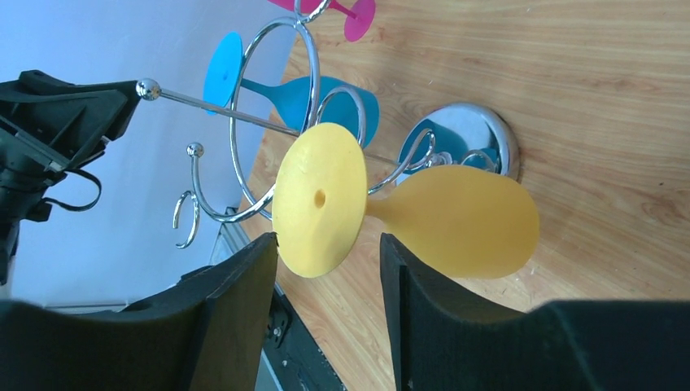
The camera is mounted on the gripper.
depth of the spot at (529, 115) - 335 mm
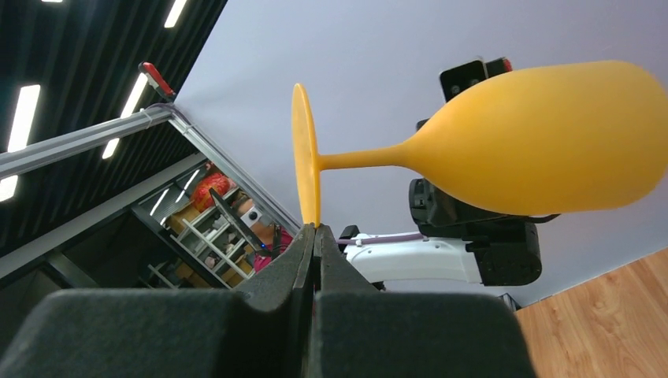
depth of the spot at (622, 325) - 565 mm
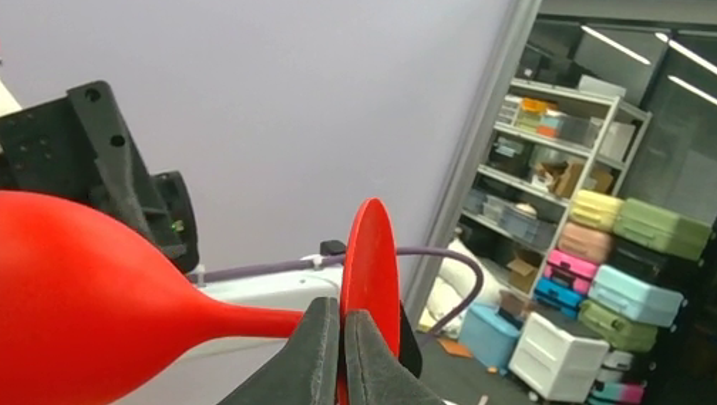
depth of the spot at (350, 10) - 779 mm
